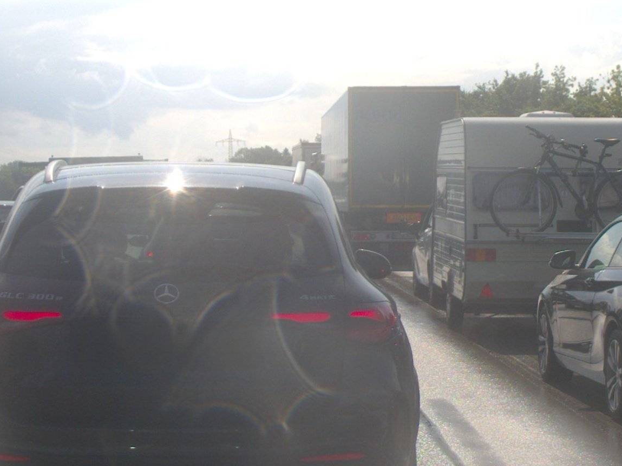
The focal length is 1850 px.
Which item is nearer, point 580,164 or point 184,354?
point 184,354

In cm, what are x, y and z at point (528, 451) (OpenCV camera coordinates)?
(131, 131, 1122)

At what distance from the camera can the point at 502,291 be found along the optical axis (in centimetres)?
1968

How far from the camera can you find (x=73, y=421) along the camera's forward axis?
632cm

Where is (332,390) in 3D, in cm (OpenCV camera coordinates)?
(7, 54, 634)

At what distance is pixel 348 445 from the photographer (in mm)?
6474

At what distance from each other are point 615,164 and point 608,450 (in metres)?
8.87

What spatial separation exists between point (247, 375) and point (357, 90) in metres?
35.7

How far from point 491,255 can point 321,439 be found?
1339 cm

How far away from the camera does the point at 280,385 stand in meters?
6.36

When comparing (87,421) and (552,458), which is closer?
(87,421)

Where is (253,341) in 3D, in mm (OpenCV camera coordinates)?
(-199, 375, 6398)

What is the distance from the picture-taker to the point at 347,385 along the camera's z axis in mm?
6389

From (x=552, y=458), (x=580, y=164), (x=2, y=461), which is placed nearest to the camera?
(x=2, y=461)

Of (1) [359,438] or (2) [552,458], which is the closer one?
(1) [359,438]

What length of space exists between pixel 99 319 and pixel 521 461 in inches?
196

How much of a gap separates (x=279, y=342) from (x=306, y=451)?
1.25 feet

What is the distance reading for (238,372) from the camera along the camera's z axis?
251 inches

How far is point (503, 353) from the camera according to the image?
65.0 feet

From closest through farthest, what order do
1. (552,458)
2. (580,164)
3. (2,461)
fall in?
(2,461) < (552,458) < (580,164)

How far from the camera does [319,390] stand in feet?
20.8

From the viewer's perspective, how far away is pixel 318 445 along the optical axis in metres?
6.33

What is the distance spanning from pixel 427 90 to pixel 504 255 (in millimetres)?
22693
